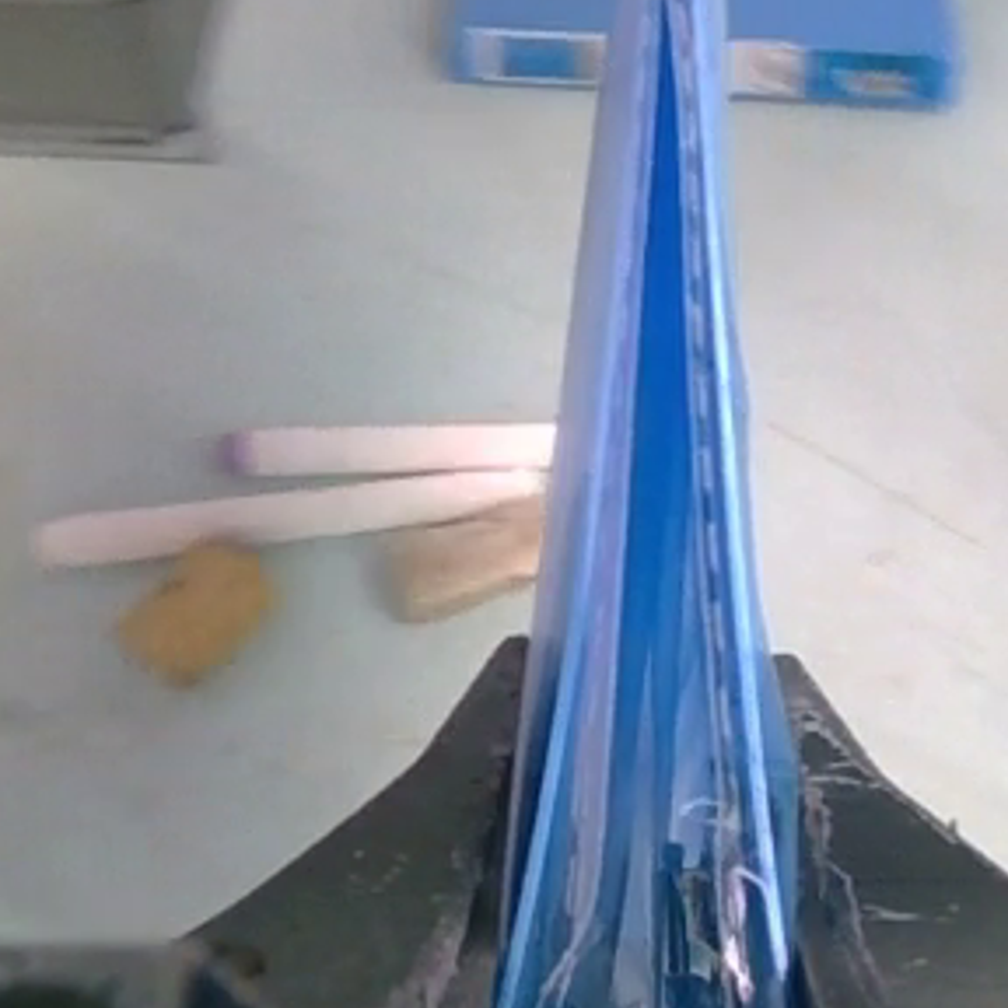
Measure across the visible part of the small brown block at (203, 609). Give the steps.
Real size ≈ 3.6 cm
Edges: (149, 668), (256, 553)
Apparent size = √((256 − 149)² + (668 − 553)²) = 157 px
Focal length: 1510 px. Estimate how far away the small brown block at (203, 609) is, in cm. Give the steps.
Distance = focal length × real size ÷ apparent size = 1510 × 3.6 ÷ 157 = 34.6 cm
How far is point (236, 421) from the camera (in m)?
0.40
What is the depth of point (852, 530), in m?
0.40
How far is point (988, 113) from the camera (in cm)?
49.0
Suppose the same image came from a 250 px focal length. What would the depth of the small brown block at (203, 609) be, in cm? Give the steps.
Distance = focal length × real size ÷ apparent size = 250 × 3.6 ÷ 157 = 5.7 cm
